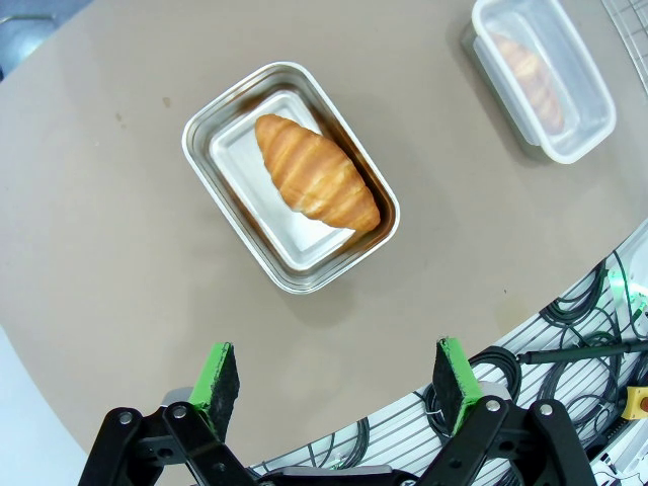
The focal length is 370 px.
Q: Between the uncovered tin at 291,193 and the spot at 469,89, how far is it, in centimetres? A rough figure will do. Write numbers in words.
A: Twenty-three centimetres
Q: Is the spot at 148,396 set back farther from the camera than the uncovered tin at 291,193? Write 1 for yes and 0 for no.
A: 1
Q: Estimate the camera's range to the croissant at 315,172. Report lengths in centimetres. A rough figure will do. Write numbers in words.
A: Thirty-one centimetres
